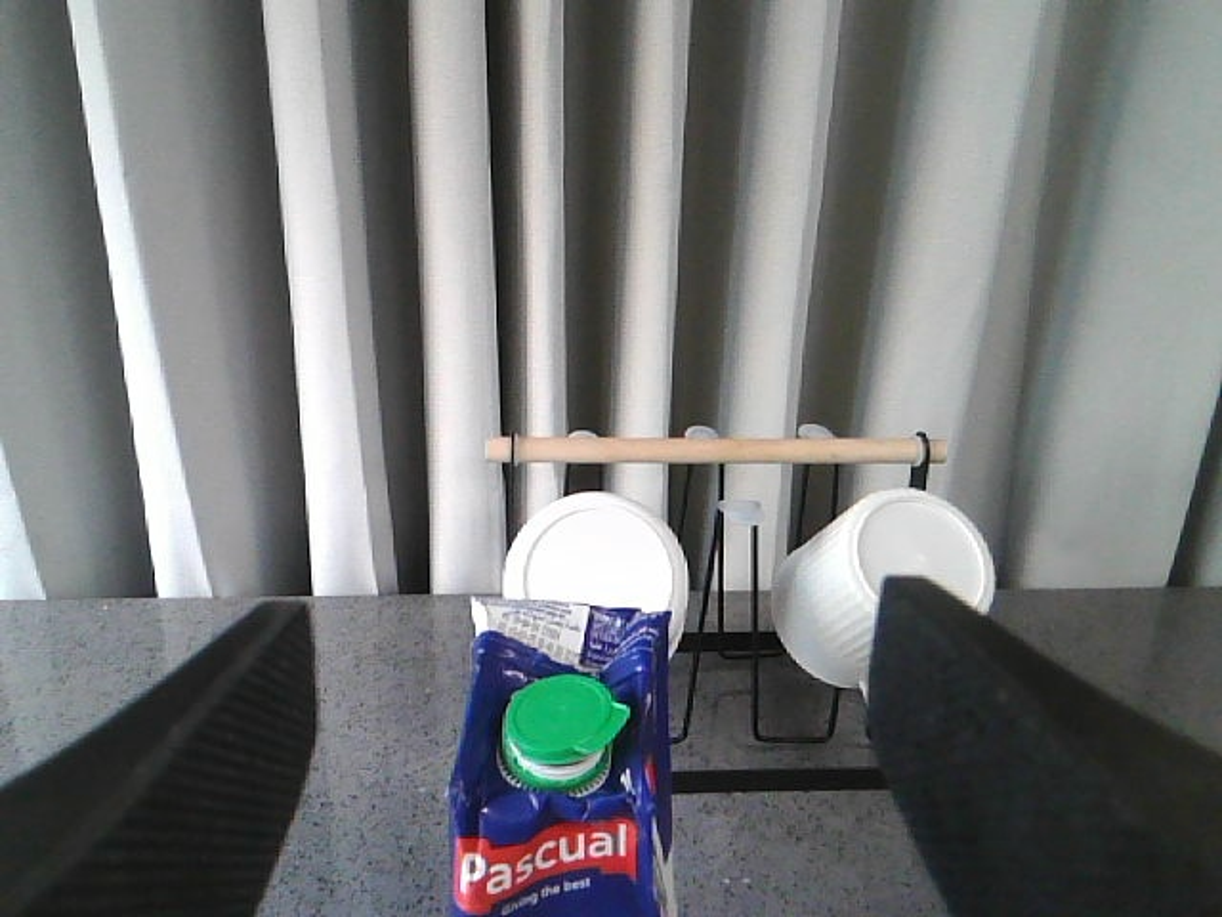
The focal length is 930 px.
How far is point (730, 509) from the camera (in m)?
0.464
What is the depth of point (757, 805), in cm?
49.7
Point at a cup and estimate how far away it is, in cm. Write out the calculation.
Pixel: (898, 533)
Edge pixels: (781, 641), (972, 525)
Apparent span = √((972 - 781)² + (641 - 525)²) = 223 px
Physical span ≈ 11.8 cm
Depth = focal length × physical span / apparent span = 930 × 11.8 / 223 = 49.2 cm
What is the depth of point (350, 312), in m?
0.597
